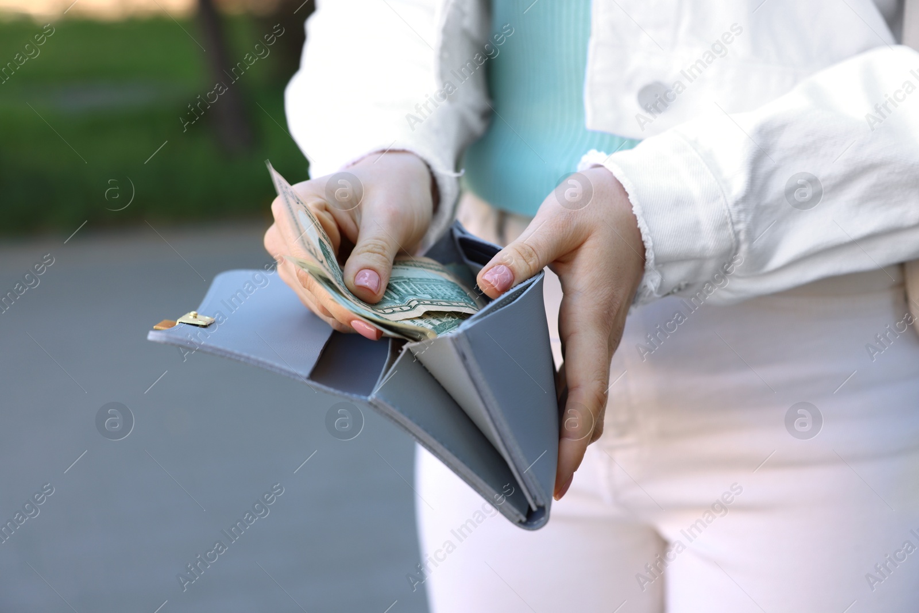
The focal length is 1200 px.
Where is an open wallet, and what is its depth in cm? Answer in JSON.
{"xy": [414, 380], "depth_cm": 57.9}
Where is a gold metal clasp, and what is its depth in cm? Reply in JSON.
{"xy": [186, 320], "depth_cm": 62.1}
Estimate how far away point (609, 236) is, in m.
0.633
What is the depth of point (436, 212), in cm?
77.2
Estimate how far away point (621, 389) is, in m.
0.754
